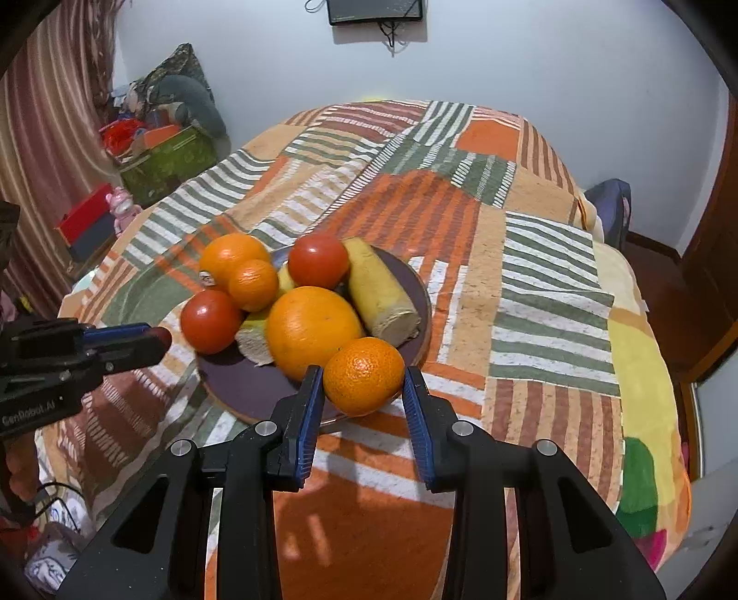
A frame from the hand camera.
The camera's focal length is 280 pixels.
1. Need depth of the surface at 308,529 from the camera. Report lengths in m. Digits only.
0.118
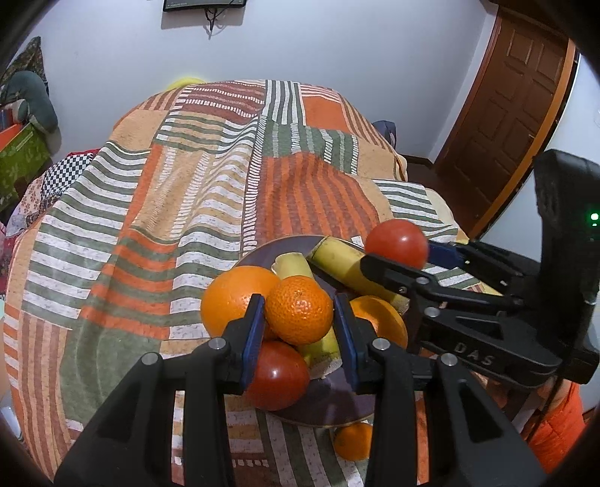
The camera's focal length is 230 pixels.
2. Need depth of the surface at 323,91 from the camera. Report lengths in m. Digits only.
0.582
